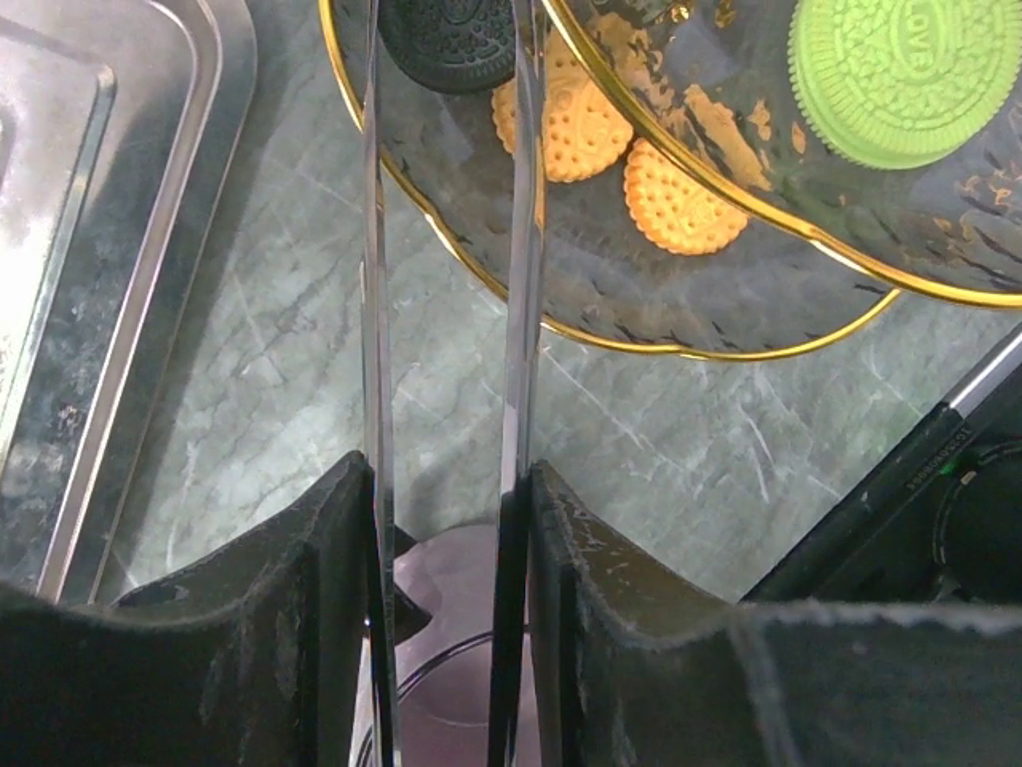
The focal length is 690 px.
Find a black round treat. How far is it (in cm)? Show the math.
Pixel: (447, 35)
Endpoints: (385, 47), (513, 47)
Size in the image = 513 - 385 = 128 px
Real size: about 3.4 cm
Distance = focal length * real size / size in the image = 690 * 3.4 / 128 = 18.3 cm
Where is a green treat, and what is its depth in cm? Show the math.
Pixel: (904, 64)
Endpoints: (792, 84), (1013, 84)
Size in the image = 1013 - 792 = 221 px
Real size: about 4.3 cm
Distance = focal length * real size / size in the image = 690 * 4.3 / 221 = 13.4 cm
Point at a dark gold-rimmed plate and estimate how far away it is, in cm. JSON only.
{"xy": [759, 302], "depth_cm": 25.0}
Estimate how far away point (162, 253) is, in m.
0.222
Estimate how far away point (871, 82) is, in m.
0.126
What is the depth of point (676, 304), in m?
0.245
